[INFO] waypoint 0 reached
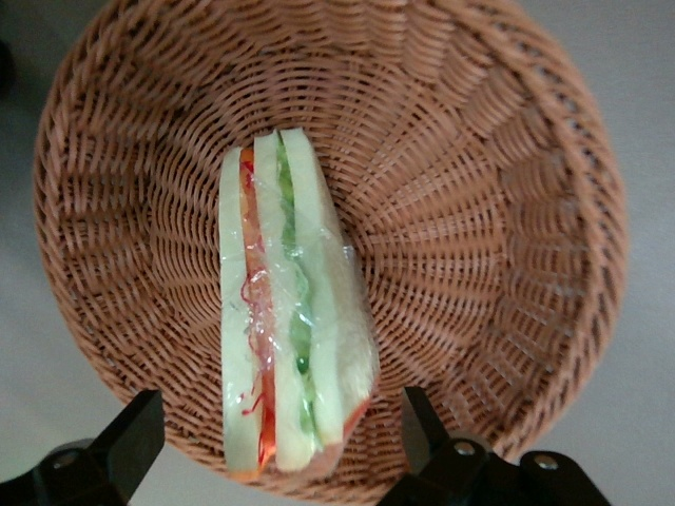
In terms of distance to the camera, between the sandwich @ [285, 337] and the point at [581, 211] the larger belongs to the point at [581, 211].
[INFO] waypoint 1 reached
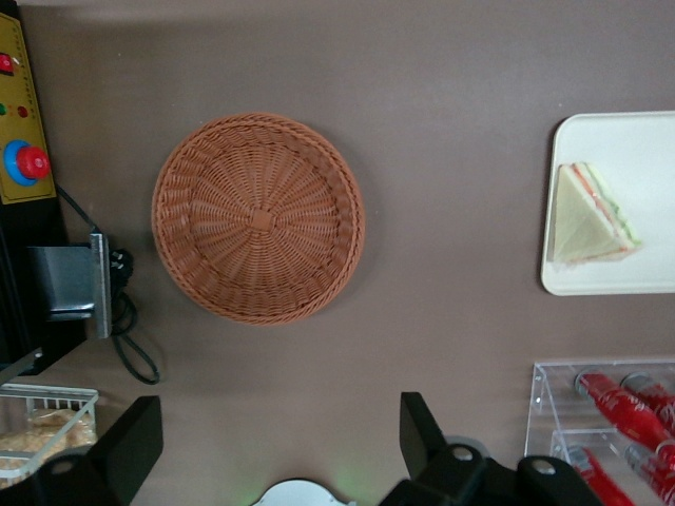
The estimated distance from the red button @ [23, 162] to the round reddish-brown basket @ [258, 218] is 30.1 centimetres.
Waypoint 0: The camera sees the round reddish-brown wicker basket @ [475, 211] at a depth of 21.1 centimetres.
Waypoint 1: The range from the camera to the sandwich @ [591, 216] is 59.6 centimetres.
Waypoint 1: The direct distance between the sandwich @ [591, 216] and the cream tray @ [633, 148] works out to 10.7 centimetres.
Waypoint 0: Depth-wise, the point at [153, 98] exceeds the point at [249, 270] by 4.8 centimetres.
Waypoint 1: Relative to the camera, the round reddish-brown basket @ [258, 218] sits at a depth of 59.5 centimetres.
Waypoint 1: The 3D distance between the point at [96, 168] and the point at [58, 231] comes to 10.9 centimetres.
